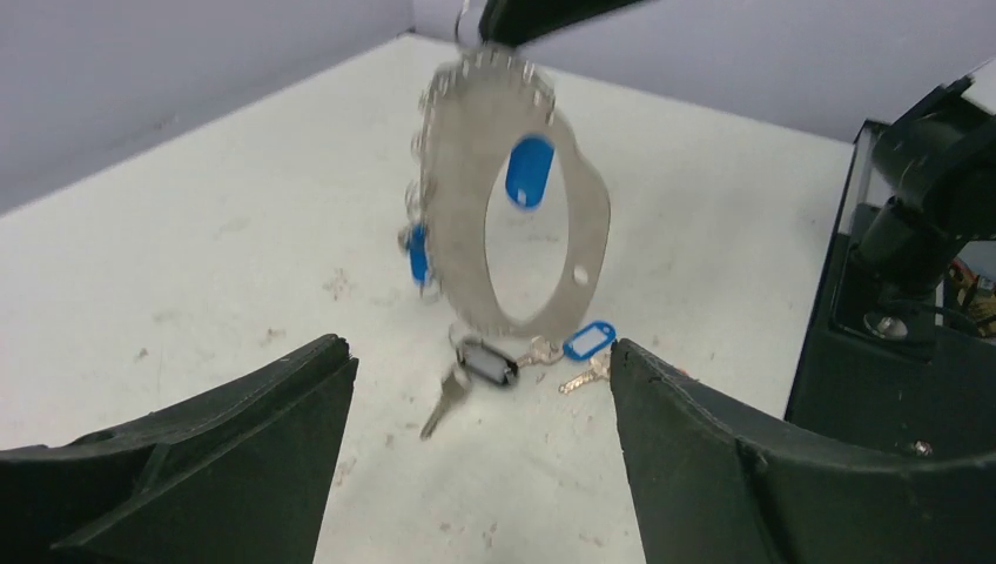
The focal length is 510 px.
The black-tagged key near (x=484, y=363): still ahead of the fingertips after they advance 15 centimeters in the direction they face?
Nope.
